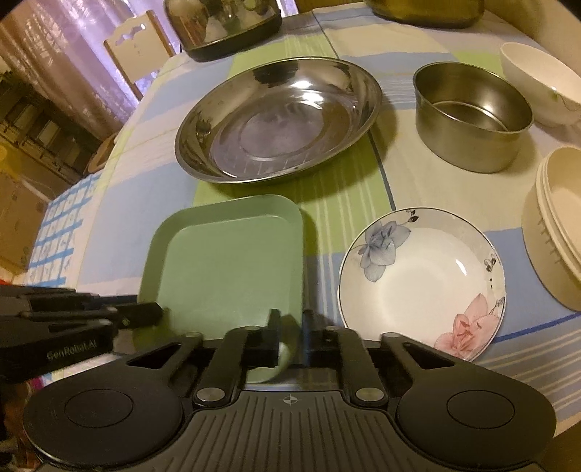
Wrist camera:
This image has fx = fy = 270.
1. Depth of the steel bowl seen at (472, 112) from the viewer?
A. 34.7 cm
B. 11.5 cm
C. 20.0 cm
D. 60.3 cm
C.
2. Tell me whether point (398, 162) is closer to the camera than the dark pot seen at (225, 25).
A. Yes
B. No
A.
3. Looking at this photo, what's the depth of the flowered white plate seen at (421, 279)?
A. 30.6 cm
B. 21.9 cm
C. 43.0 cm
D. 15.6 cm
D.
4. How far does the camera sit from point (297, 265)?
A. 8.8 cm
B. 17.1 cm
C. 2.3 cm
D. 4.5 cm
B.
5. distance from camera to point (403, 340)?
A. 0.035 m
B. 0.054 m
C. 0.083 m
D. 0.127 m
C.
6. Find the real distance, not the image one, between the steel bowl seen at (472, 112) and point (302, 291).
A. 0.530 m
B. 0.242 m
B.
